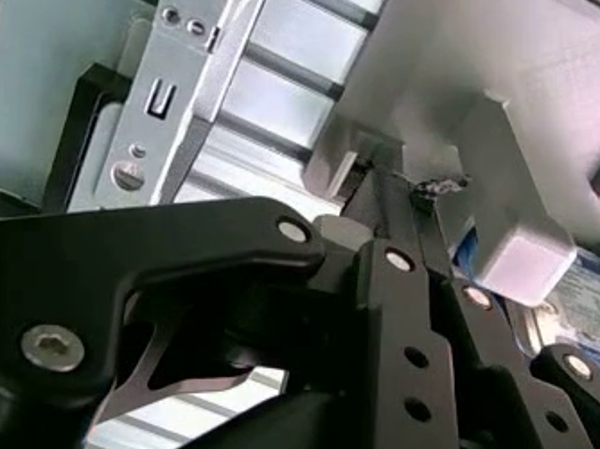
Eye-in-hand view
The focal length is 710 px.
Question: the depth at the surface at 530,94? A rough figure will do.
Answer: Roughly 36 centimeters from the viewpoint.

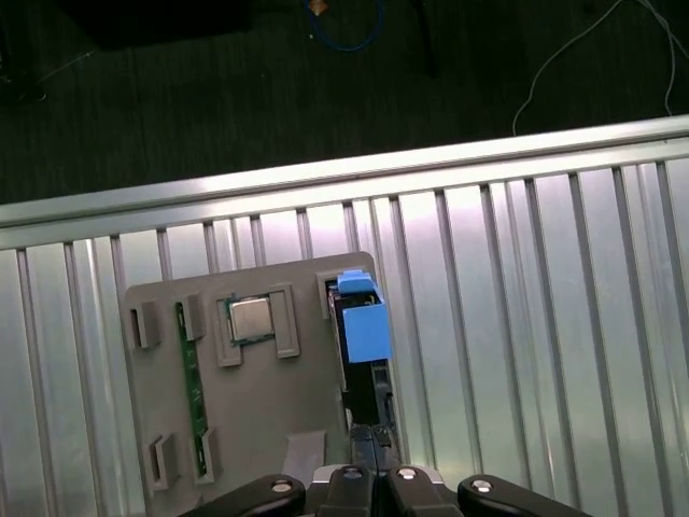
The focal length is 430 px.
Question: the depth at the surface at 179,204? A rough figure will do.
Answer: Roughly 36 centimeters from the viewpoint.

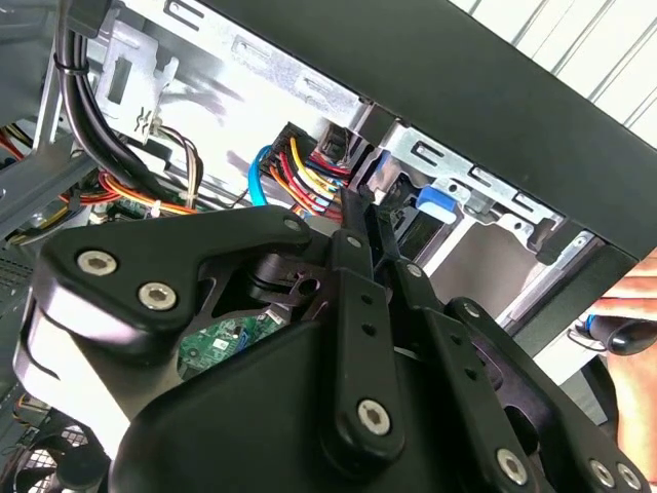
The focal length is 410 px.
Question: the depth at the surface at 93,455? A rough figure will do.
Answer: Roughly 34 centimeters from the viewpoint.

